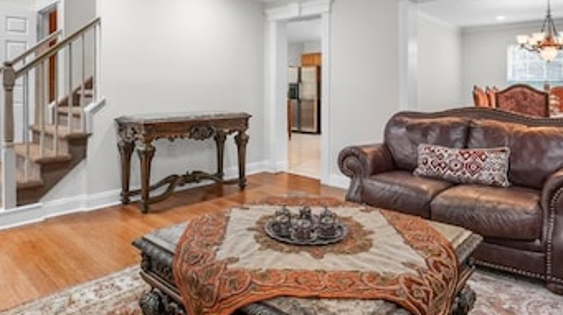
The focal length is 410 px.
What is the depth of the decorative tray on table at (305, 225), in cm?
164.5
